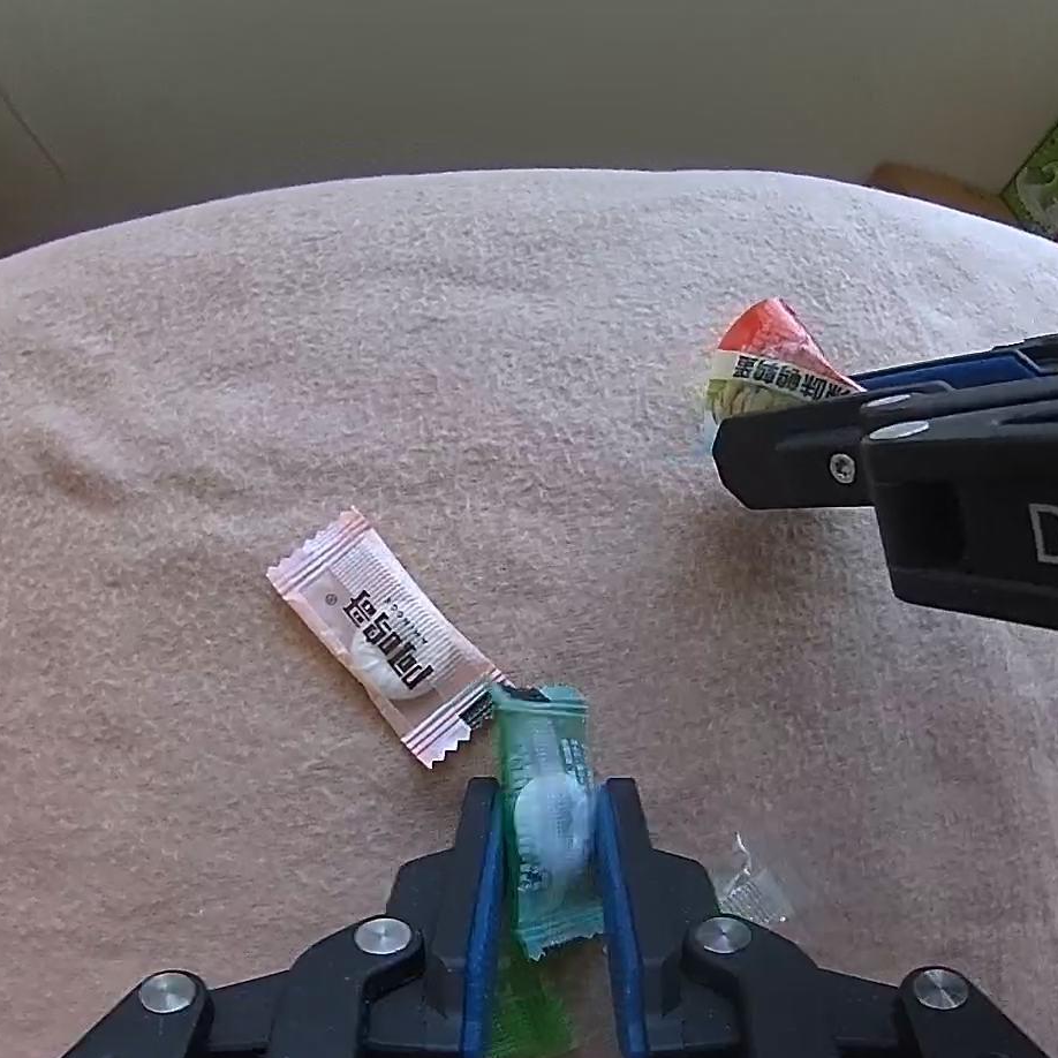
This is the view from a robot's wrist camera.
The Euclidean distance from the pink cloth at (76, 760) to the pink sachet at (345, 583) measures 2.5 in.
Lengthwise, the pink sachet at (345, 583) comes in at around 1.9 in.
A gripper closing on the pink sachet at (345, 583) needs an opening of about 0.8 in.
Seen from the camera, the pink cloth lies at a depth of 4.4 in.
